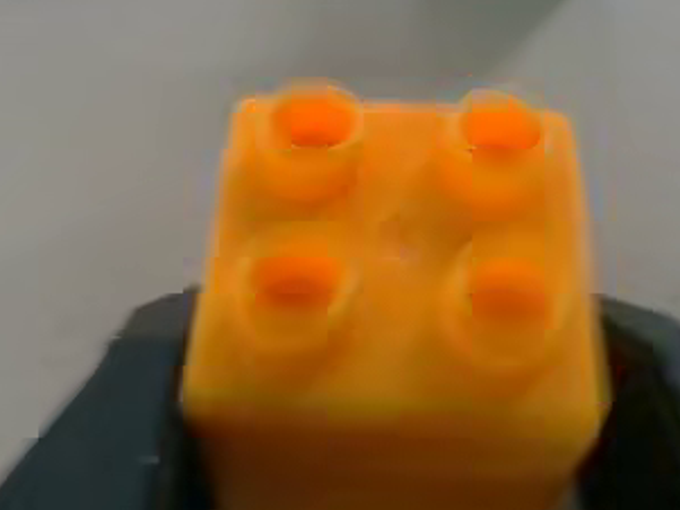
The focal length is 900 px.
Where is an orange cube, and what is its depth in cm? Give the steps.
Pixel: (396, 387)
Edge pixels: (196, 317), (600, 333)
Size in pixels = √((600 − 196)² + (333 − 317)²) = 404 px
True size ≈ 3.3 cm
Depth = focal length × true size ÷ size in pixels = 900 × 3.3 ÷ 404 = 7.4 cm
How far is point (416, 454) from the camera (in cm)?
7.2
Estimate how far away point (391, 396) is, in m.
0.07
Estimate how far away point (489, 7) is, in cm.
14.0
